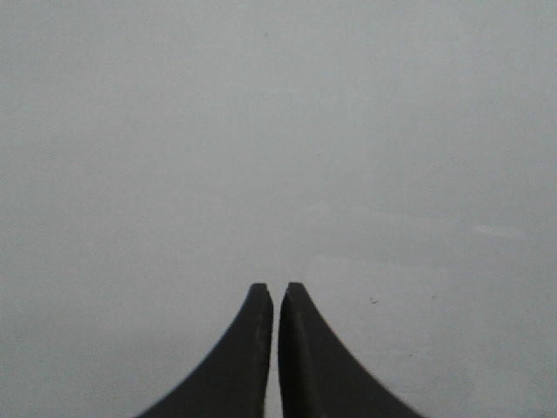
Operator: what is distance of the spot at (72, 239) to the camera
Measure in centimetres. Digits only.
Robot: 22.5
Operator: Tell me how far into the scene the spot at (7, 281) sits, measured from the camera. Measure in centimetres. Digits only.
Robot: 22.3
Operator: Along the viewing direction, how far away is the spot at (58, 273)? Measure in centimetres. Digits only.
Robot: 22.3
